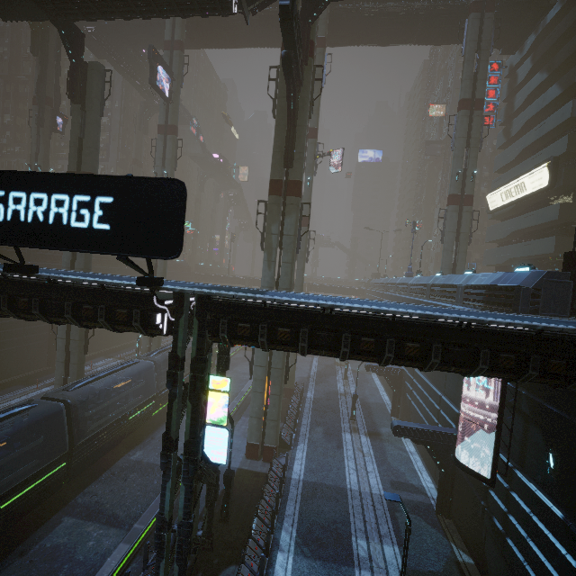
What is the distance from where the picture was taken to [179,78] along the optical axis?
31391mm

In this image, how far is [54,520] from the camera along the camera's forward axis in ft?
49.8

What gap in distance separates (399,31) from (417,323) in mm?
38846

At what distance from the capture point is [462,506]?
15.6 meters

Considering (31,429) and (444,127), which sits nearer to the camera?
(31,429)

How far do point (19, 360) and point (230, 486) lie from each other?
30003 mm

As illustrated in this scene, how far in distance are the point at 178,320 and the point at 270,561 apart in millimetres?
11862

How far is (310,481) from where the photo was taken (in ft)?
59.9

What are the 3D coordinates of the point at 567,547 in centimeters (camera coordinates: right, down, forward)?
(868, 806, 895)

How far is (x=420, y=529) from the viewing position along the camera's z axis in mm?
15406

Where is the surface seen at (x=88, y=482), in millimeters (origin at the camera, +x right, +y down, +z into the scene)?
(-12427, 12146, 17953)

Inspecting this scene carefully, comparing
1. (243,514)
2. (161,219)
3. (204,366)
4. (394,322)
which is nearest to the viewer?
(161,219)

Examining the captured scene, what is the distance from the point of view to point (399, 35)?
1284 inches

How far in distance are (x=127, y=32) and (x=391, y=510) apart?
54.9 m

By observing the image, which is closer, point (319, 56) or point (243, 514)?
point (243, 514)

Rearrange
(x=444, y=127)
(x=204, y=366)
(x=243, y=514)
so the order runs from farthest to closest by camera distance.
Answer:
(x=444, y=127) > (x=243, y=514) > (x=204, y=366)

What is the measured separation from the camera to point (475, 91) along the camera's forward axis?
2719 centimetres

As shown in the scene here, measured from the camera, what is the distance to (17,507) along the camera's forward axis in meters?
13.5

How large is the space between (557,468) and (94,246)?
53.0 ft

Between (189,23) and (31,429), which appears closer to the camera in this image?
(31,429)

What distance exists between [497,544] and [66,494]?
74.0ft

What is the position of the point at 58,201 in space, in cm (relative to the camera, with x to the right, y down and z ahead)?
(-613, -231, 768)

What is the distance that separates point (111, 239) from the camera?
7.49m
